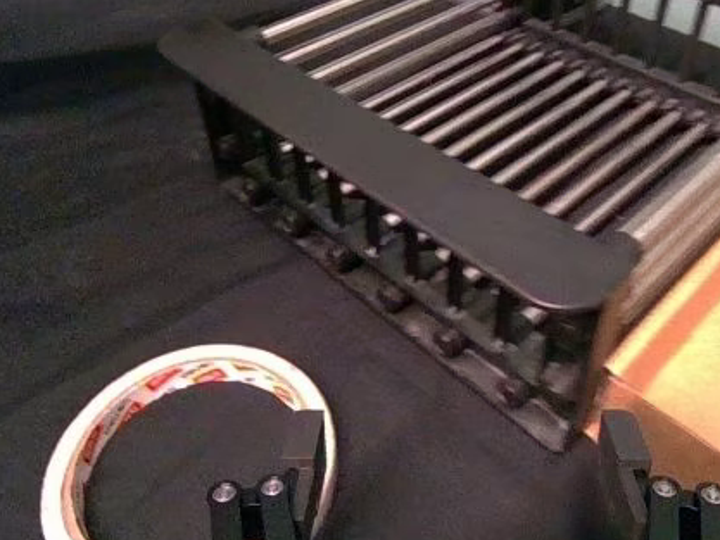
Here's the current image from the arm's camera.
<question>Depth of the white tape at pixel <176, 370> from the viewer? Measure in cm.</question>
<answer>26.2</answer>
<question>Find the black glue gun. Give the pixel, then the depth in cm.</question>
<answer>Not visible.</answer>
